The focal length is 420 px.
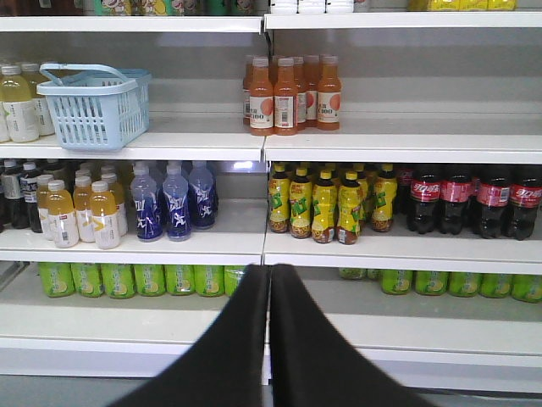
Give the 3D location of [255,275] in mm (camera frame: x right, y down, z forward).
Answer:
(-3, 22, 108)

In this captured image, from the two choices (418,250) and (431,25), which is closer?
(431,25)

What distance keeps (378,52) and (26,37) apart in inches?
42.11

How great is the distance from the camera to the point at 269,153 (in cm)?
102.1

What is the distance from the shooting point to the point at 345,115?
4.330 ft

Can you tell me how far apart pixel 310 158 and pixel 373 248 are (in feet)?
1.082

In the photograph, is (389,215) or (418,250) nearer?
(418,250)

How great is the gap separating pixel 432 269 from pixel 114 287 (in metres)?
0.957

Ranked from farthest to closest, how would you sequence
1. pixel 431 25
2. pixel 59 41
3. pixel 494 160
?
pixel 59 41
pixel 494 160
pixel 431 25

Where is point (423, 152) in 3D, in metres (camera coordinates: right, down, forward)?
(0.368, -0.090, 0.994)

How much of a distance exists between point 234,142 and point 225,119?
274 millimetres

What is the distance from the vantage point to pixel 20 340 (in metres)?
1.203

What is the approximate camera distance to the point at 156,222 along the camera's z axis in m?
1.198

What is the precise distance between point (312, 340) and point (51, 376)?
147.1 centimetres

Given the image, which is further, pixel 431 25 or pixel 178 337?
pixel 178 337

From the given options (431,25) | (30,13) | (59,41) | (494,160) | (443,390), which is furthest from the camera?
(59,41)

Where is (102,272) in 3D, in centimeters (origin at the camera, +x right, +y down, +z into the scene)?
(-53.1, 26.3, 134.8)

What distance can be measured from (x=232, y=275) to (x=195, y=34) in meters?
0.749

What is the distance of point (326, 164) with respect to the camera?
114.0 centimetres

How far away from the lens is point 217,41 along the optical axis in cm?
127.0

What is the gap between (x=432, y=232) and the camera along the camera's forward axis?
122.2cm

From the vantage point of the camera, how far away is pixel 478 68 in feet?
4.085

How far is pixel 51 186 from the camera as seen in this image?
111.4 centimetres
